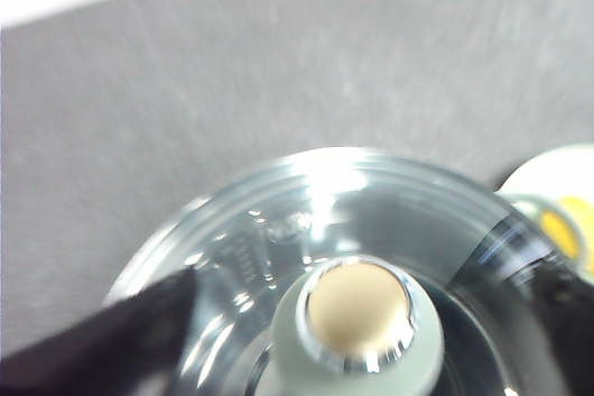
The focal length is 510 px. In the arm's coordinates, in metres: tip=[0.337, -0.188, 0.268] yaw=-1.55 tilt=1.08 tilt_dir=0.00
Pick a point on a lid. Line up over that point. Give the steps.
Lid: at (364, 315)
Spot straight below the gripper: (363, 375)
Error right in the picture ≈ 0.000 m
Error up in the picture ≈ 0.019 m
Picture right, in the arm's axes = (cos(yaw), sin(yaw)) = (cos(-1.55), sin(-1.55)) = (0.021, -1.000)
Picture up, in the arm's axes = (-sin(yaw), cos(yaw)) = (1.000, 0.021)
Move = error right · picture right + error up · picture up = 0.000 · (0.021, -1.000) + 0.019 · (1.000, 0.021) = (0.019, 0.000) m
Goal = tip + move = (0.337, -0.188) + (0.019, 0.000) = (0.356, -0.188) m
Distance to move = √(0.019² + 0.000²) = 0.019 m
Lined up already (within 0.02 m)? 0.019 < 0.02, so yes
